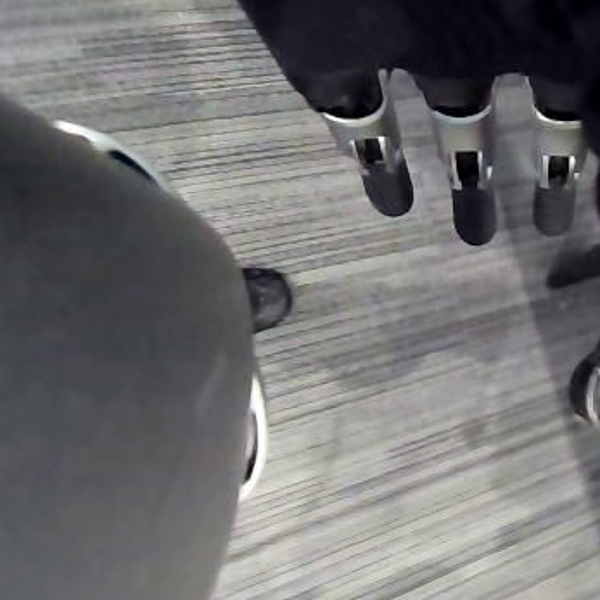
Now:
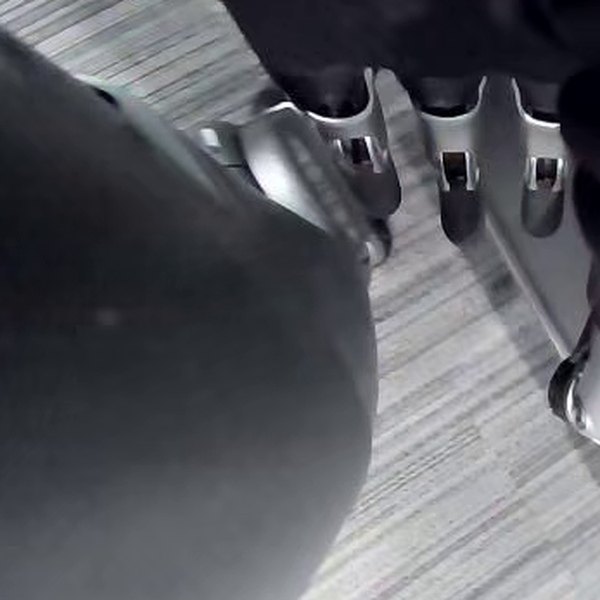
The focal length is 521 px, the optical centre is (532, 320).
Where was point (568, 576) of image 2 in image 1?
out of view
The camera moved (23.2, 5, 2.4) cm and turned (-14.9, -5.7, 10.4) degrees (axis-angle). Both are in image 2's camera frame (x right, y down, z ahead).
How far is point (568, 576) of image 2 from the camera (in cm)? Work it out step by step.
Match in image 1: out of view, so can't triangulate
Depth ≈ 75.0 cm
